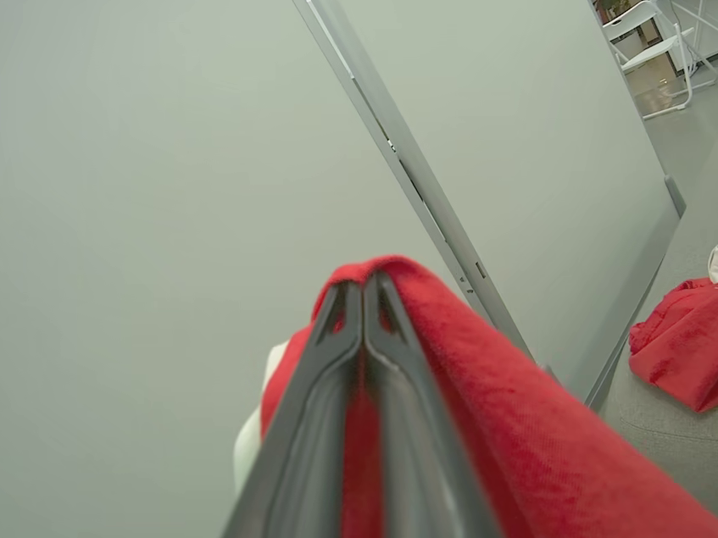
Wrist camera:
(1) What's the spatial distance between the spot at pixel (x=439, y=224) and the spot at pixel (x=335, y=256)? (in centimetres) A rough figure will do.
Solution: about 26 cm
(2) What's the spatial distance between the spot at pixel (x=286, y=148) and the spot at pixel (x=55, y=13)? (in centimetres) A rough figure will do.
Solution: about 31 cm
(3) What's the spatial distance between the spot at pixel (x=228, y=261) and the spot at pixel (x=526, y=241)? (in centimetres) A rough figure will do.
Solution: about 65 cm
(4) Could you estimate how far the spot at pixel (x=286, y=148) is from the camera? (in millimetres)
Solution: about 593 mm
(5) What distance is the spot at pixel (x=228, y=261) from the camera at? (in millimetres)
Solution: about 527 mm
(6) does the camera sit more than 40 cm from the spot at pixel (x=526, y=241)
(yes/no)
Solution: yes
